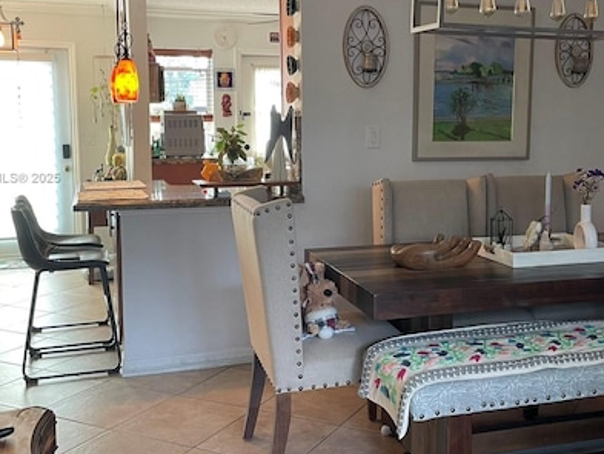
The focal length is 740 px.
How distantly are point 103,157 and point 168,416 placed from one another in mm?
4183

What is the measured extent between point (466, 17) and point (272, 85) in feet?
13.7

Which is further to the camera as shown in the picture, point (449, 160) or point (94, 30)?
point (94, 30)

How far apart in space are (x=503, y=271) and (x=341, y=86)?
1.62 meters

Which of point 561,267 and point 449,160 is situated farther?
point 449,160

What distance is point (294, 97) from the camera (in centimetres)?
402

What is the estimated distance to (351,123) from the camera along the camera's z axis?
3963mm

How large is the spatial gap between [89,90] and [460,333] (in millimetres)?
5270

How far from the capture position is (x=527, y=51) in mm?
4149

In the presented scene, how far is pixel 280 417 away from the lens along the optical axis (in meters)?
2.62

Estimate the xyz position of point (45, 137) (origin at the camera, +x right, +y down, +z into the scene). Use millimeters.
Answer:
(-2356, -829, 6984)

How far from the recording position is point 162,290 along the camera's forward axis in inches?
153

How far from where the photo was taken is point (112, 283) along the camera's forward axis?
5.94 metres

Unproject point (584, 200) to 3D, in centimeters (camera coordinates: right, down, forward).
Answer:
(114, -10, 291)

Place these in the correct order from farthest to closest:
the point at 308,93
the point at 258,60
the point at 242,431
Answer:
the point at 258,60
the point at 308,93
the point at 242,431

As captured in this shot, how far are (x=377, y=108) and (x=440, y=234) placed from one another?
0.94 metres

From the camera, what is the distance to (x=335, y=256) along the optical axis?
3049 mm

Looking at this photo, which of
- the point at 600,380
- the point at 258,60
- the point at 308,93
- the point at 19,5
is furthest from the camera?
the point at 258,60

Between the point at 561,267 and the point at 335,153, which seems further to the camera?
the point at 335,153

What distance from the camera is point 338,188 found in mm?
3995

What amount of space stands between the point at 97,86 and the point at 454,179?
4.12 m

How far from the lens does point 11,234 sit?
23.2ft

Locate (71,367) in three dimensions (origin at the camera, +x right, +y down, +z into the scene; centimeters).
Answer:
(-120, 73, 405)
